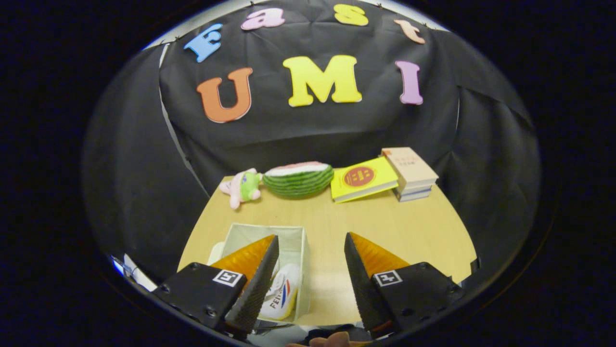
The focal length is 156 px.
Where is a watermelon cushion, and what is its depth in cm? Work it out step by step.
Position in the image: (298, 179)
Endpoints: (265, 186), (333, 175)
Size in the image = √((333 - 265)² + (186 - 175)²) = 69 px
Physical size ≈ 27.3 cm
Depth = focal length × physical size / size in the image = 156 × 27.3 / 69 = 61.7 cm
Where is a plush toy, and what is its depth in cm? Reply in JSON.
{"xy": [243, 186], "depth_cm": 54.1}
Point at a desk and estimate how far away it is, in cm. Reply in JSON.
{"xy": [409, 226], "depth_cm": 41.5}
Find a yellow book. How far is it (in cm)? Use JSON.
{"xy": [363, 179], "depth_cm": 58.6}
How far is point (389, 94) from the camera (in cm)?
59.8
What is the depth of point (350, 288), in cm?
27.4
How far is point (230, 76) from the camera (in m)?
0.51
